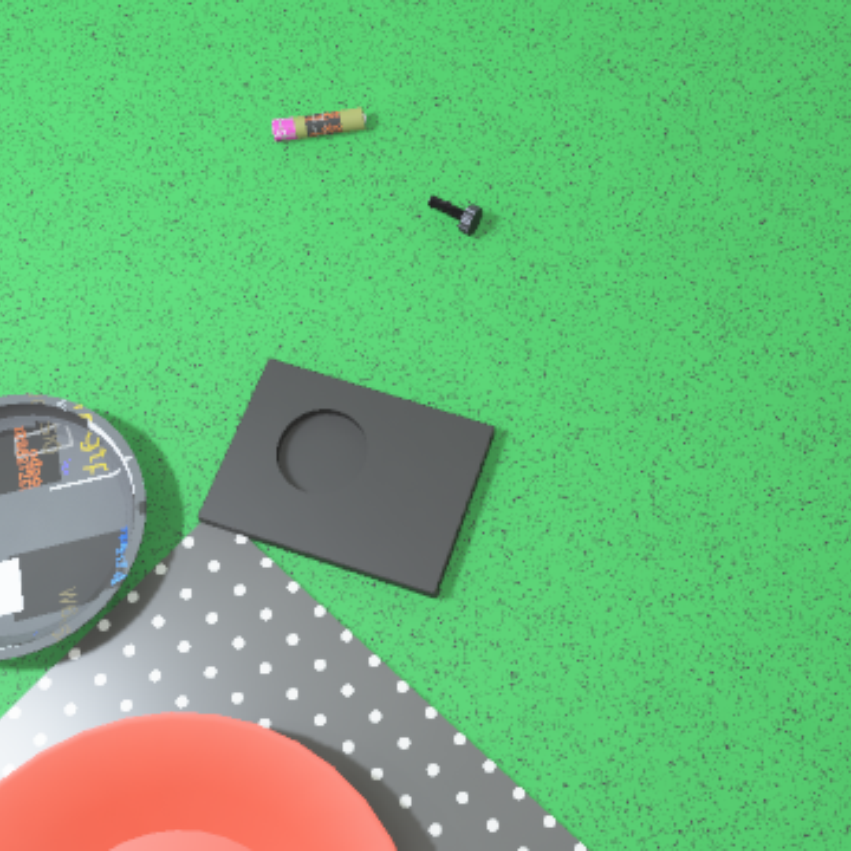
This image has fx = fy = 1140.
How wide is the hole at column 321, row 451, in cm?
3.9 centimeters
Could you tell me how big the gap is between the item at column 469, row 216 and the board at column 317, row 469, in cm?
8.7 centimeters
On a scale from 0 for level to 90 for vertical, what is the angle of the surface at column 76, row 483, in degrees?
0 deg
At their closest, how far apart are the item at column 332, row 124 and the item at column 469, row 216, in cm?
5.3 centimeters
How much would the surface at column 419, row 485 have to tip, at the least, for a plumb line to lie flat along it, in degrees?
90 deg
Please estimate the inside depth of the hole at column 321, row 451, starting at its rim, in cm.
0.6 centimeters
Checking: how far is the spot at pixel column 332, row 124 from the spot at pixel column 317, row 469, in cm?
17.4 centimeters
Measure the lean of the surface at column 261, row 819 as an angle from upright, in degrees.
67 deg
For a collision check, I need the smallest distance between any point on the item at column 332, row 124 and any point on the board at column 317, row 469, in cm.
11.7 centimeters
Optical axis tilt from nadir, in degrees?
22 deg
